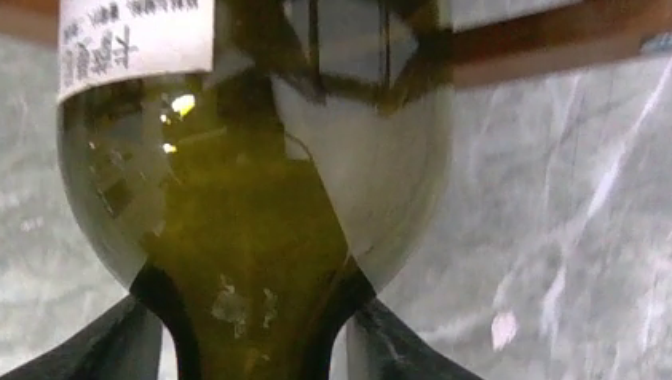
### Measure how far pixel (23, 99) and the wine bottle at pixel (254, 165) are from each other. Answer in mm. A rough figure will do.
137 millimetres

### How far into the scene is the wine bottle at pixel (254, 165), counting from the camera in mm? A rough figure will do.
104 millimetres

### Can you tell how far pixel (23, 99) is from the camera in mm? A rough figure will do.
209 millimetres

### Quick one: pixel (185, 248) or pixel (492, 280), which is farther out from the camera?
pixel (492, 280)

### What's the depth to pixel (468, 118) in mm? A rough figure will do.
221 millimetres

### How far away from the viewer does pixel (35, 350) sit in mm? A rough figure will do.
200 millimetres

